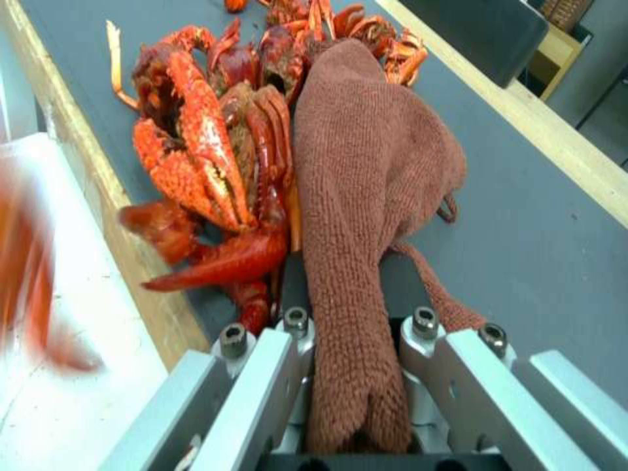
Q: How far from the camera would you say the bunched brown towel at <366, 197> is? Measure in centimetres. Round it.
A: 11 cm.
Q: Tell me if the surface at <536, 283> is beyond 10 cm from the camera.
A: Yep.
